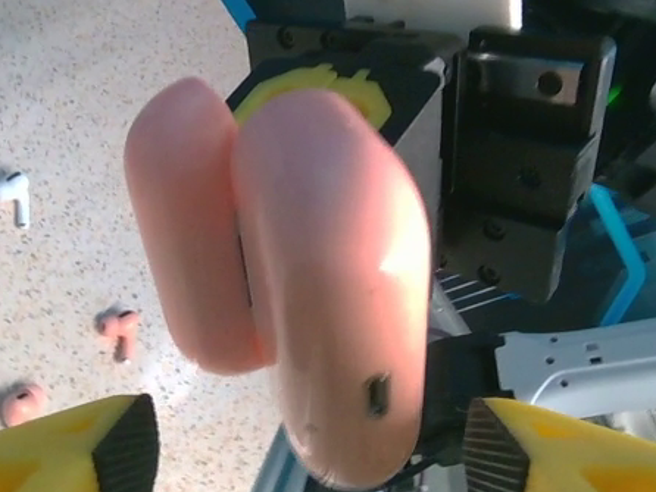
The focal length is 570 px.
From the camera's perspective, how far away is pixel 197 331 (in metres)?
0.090

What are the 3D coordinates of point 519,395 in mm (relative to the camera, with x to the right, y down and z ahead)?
(134, 104, 410)

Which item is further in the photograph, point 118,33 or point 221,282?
point 118,33

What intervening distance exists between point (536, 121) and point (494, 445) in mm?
91

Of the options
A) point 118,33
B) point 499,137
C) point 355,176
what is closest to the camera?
point 355,176

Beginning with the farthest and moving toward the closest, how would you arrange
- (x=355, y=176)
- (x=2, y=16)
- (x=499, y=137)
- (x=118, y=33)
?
(x=118, y=33) > (x=2, y=16) > (x=499, y=137) > (x=355, y=176)

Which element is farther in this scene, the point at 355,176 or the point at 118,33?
the point at 118,33

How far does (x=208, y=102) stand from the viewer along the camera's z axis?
8.3 centimetres

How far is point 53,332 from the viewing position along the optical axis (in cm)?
31.7

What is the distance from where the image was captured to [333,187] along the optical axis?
68mm

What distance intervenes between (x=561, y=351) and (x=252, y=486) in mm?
238

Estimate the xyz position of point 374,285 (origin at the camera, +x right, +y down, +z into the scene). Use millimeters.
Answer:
(6, 5, 71)

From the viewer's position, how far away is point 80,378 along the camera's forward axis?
1.054 ft

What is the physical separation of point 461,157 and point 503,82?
0.86 inches

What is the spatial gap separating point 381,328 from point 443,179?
8.6 cm

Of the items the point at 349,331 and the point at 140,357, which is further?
the point at 140,357

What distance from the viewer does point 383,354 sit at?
0.259ft

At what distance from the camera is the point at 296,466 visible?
0.446 m

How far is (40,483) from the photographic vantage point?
67 millimetres

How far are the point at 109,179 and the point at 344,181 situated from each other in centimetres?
35.7

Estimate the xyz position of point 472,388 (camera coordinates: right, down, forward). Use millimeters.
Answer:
(106, 104, 429)

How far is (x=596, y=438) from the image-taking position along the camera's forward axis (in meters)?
0.077

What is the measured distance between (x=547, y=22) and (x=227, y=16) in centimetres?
47.2
